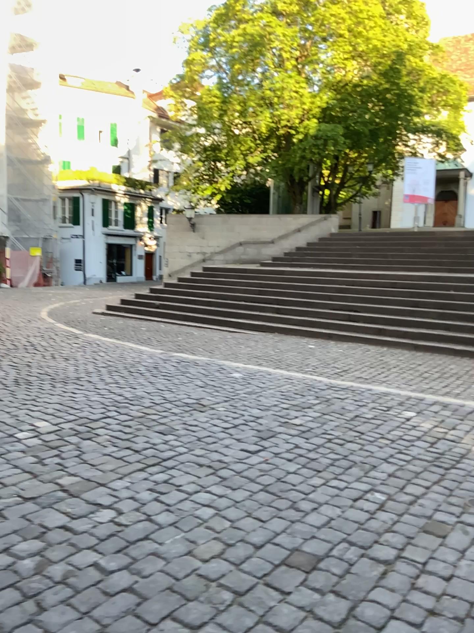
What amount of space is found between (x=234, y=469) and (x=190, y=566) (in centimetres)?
114

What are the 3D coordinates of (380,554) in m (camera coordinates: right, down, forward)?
(0.65, 1.11, 2.38)

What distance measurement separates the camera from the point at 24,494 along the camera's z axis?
289 centimetres

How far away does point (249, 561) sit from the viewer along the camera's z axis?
229 centimetres

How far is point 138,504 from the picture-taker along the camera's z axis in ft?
9.21

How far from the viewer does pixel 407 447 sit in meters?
3.97

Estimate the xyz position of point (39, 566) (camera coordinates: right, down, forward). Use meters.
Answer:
(-0.82, 1.06, 2.18)

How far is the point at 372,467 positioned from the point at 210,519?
1350 millimetres

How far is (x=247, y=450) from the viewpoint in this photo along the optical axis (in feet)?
12.3

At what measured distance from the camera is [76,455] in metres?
3.54

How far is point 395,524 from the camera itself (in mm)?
2693

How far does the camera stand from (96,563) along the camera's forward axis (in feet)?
7.27

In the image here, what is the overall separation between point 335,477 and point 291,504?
21.2 inches

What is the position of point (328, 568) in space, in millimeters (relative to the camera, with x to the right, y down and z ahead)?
(395, 1106, 2246)

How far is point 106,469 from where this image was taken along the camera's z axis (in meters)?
3.28
